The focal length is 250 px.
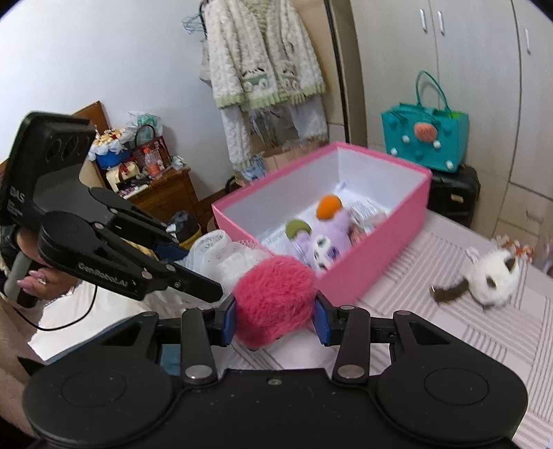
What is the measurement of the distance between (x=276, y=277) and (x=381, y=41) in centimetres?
113.3

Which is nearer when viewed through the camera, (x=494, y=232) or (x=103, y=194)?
(x=103, y=194)

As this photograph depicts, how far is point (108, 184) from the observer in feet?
3.977

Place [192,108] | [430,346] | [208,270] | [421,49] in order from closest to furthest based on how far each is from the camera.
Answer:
[430,346] → [208,270] → [421,49] → [192,108]

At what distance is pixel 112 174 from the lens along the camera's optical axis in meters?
1.159

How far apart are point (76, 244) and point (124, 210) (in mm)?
91

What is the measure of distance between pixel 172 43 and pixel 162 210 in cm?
106.2

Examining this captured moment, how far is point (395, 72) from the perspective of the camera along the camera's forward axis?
81.4cm

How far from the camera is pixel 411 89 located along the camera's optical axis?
81.4cm

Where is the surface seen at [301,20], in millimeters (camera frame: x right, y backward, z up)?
(133, -923, 1086)

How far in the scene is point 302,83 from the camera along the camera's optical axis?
1.105 meters

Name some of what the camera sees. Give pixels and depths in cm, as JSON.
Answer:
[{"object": "cluttered wooden nightstand", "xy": [162, 190], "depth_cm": 123.9}, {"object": "fluffy pink pompom", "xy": [273, 297], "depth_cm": 13.0}]

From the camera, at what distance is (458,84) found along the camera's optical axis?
2.149 ft

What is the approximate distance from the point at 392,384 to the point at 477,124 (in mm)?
1108

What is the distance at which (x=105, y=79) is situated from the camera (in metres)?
1.032

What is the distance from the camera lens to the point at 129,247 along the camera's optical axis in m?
0.160

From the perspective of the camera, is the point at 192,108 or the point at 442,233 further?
the point at 192,108

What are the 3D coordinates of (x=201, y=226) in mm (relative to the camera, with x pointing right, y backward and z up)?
(-440, -1521, 86)
